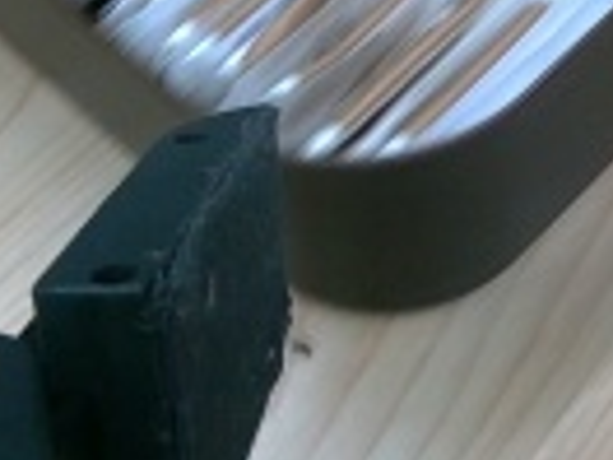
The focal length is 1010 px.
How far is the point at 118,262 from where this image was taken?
0.273ft

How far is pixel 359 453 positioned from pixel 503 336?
4.0cm

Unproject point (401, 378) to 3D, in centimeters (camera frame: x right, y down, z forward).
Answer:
(2.1, 3.2, 22.0)

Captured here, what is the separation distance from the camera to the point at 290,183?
0.620 feet

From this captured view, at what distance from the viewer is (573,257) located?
226 millimetres

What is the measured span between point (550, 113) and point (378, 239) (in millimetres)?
41

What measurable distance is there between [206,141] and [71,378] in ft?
0.104

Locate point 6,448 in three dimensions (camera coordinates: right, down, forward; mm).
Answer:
(-19, 14, 71)

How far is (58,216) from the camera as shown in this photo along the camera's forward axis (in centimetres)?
25.6

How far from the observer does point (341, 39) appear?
203 mm

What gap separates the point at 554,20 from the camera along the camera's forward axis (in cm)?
19.4

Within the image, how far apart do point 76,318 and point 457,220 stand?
12.4cm

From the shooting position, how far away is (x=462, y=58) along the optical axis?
0.194 meters

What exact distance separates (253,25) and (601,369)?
0.338 ft

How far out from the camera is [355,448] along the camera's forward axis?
0.214 m

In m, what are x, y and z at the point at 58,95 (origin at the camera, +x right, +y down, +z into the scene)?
(-0.062, -0.035, 0.274)

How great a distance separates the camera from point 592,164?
22.5 centimetres

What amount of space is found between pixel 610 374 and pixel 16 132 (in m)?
0.160
